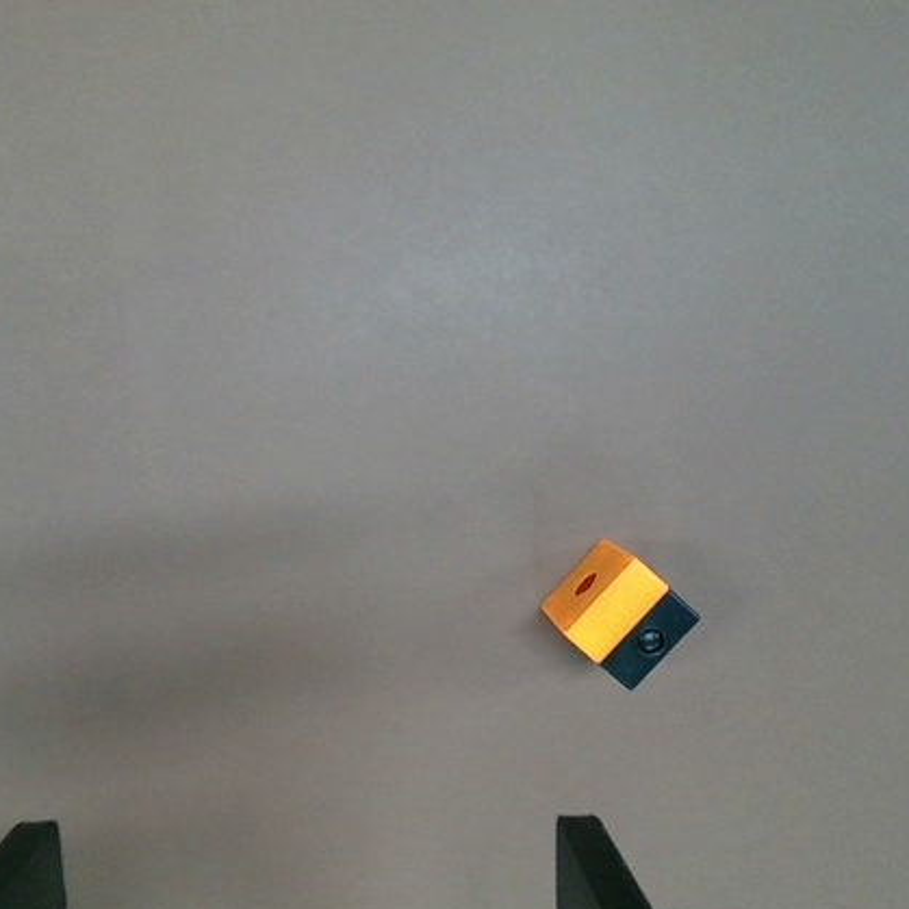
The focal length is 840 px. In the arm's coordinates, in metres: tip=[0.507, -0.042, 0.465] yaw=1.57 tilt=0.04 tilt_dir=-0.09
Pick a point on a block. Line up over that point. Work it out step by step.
Block: pixel (623, 617)
Where the gripper would land: (346, 506)
Gap right in the image ≈ 0.185 m
Gap up in the image ≈ -0.069 m
Image right, in the arm's axes = (cos(yaw), sin(yaw)) = (cos(1.57), sin(1.57)) = (0.001, 1.000)
Image up, in the arm's axes = (-sin(yaw), cos(yaw)) = (-1.000, 0.001)
Move = gap right * image right + gap up * image up = 0.185 * (0.001, 1.000) + (-0.069) * (-1.000, 0.001) = (0.069, 0.185) m
New position = tip + move = (0.507, -0.042) + (0.069, 0.185) = (0.576, 0.143) m
Length of the move = sqrt(0.069^2 + 0.185^2) = 0.197 m
Lined up to begin with (within 0.02 m)? 0.197 >= 0.02, so no
